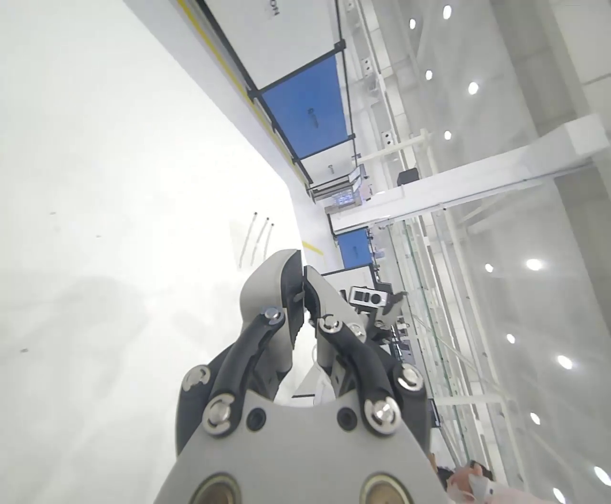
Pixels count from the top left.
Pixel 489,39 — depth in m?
2.61 m
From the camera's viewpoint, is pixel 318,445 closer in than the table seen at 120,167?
yes
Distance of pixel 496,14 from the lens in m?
2.52 m
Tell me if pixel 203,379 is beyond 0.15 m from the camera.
no
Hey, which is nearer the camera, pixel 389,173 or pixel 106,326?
pixel 106,326
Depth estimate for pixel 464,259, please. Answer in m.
3.87 m
